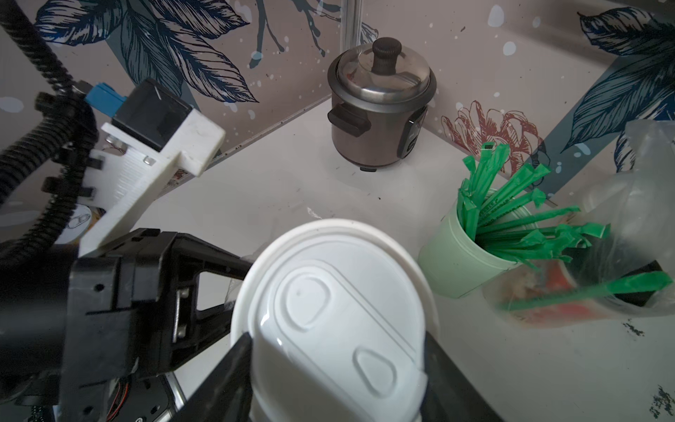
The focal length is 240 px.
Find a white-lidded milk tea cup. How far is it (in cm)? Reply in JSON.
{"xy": [329, 310], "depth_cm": 9.4}
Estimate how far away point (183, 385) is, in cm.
33.6
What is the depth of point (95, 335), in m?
0.094
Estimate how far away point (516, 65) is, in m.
0.472
